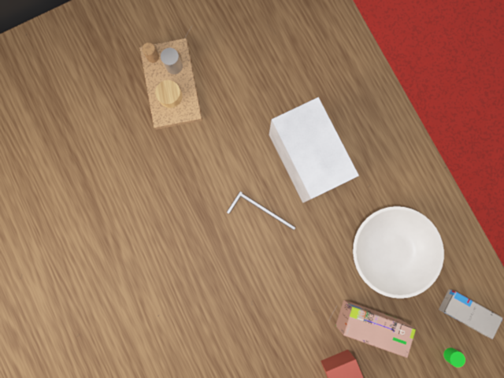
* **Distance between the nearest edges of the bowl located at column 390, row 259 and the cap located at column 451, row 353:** 8 cm
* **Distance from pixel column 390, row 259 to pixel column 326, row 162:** 14 cm
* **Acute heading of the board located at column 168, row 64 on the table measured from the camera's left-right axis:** 79 deg
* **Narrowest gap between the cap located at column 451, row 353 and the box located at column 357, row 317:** 6 cm
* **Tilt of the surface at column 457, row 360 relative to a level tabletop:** 0 deg
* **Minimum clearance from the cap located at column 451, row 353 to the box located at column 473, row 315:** 3 cm
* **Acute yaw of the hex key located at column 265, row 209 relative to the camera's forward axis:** 56 deg
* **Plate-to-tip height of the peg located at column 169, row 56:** 3 cm
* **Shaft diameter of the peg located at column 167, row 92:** 3 cm
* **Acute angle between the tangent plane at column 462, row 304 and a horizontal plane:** 0 deg
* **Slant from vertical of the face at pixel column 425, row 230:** 31 deg
